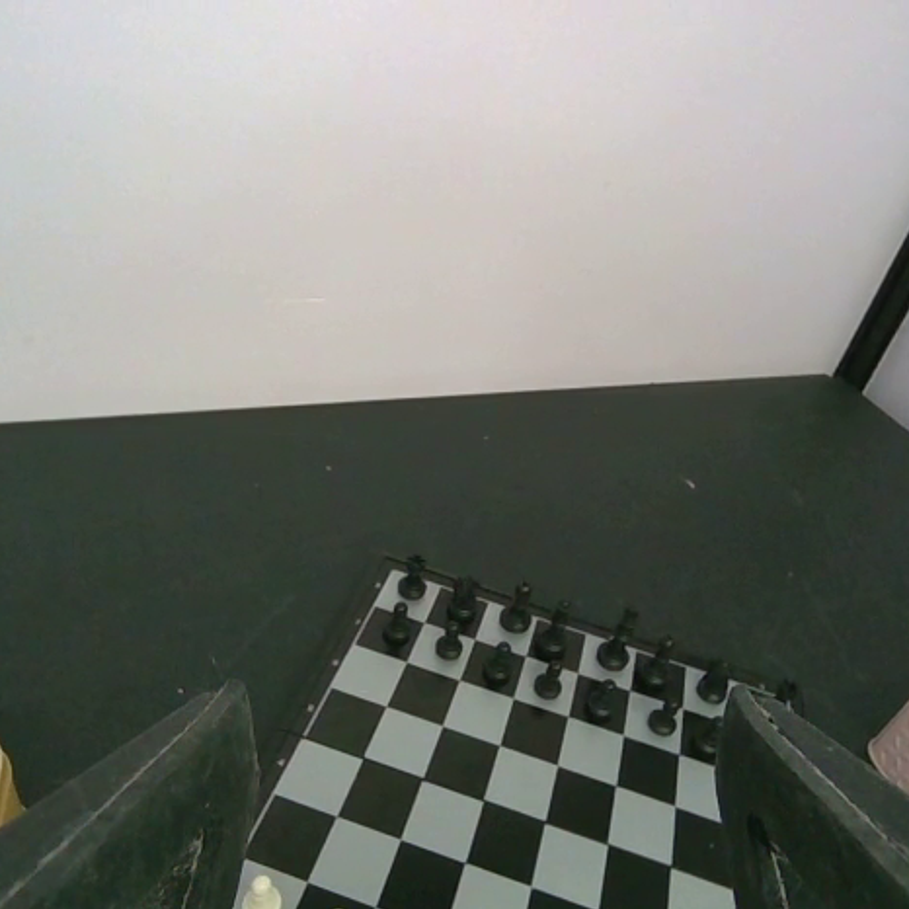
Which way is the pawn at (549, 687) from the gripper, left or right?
right
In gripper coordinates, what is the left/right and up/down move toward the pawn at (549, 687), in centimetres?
right by 3.1, then down by 22.0
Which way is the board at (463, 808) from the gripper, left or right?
left
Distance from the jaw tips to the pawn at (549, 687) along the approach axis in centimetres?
26.1
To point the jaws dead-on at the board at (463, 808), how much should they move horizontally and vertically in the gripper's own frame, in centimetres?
left by 1.4, then down by 23.2
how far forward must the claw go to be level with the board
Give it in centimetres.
18.9
